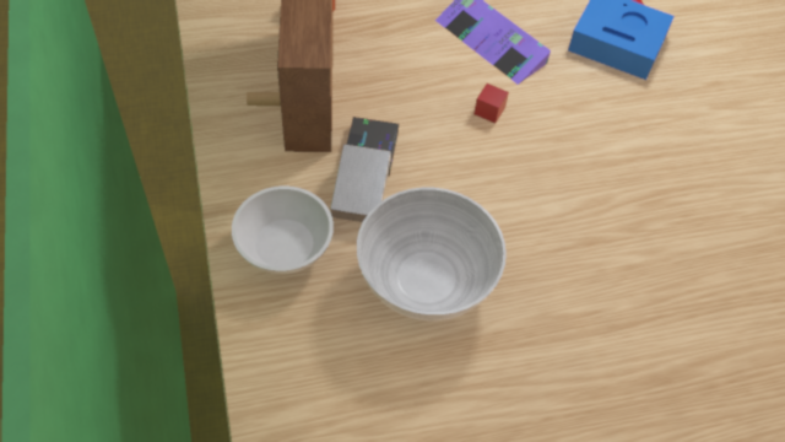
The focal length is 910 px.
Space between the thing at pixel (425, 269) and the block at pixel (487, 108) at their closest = 17.4 cm
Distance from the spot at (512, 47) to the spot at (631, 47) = 15.7 cm
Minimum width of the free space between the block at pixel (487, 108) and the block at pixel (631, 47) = 14.2 cm
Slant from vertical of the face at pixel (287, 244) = 90 deg
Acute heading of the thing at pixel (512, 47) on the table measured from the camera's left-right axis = 47 deg
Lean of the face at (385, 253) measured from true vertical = 46 deg
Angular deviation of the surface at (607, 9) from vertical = 90 deg
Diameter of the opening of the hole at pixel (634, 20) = 3.6 cm
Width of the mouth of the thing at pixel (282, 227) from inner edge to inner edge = 10.6 cm
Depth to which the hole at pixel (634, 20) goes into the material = 0.7 cm
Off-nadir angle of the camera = 34 deg
